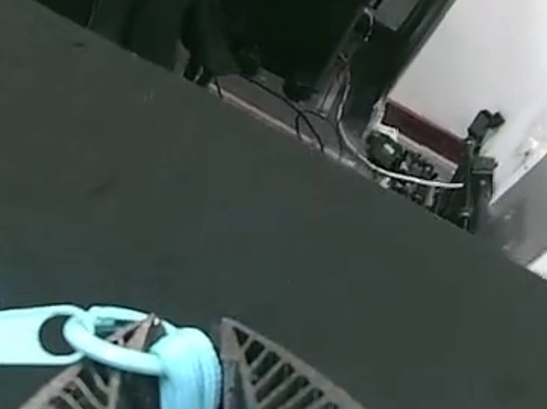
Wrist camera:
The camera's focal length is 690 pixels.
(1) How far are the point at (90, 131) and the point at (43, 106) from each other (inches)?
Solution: 1.2 inches
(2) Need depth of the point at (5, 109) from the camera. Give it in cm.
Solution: 37.7 centimeters
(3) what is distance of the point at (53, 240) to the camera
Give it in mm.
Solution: 337 millimeters
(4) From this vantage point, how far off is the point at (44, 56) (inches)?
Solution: 16.2 inches
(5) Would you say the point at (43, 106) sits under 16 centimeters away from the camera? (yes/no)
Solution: no
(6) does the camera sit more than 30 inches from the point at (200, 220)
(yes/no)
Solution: no
